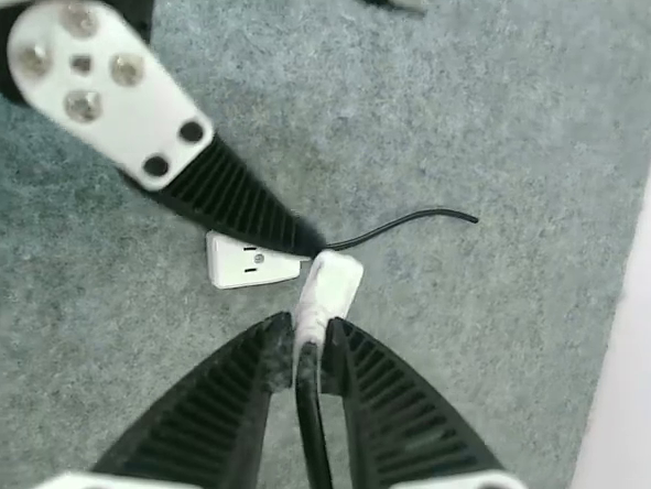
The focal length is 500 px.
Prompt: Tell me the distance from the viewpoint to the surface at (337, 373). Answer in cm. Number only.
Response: 11.8

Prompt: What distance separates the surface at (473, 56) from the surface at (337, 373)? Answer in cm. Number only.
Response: 27.5

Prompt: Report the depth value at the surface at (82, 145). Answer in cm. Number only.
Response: 24.8

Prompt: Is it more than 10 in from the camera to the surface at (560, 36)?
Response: Yes

